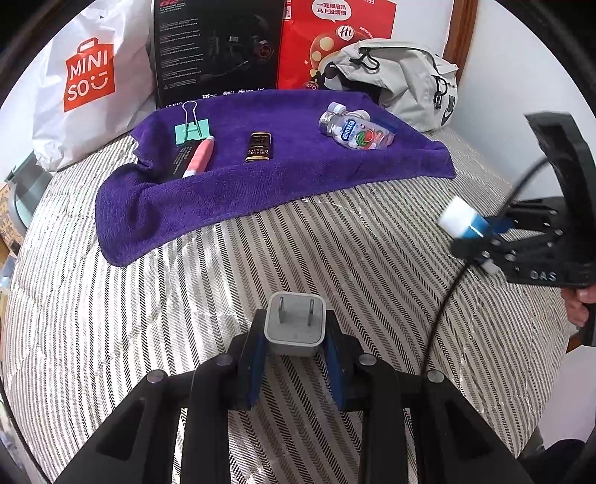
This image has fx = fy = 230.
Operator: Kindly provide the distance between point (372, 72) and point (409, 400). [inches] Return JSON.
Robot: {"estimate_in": 16.2}
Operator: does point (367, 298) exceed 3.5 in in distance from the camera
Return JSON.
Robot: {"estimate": true}
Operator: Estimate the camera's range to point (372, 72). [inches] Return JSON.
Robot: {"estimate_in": 10.3}
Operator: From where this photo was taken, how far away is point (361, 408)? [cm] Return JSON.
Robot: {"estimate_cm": 6.5}
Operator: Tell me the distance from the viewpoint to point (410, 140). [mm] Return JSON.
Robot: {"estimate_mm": 251}
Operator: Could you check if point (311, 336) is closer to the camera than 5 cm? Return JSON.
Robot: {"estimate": false}
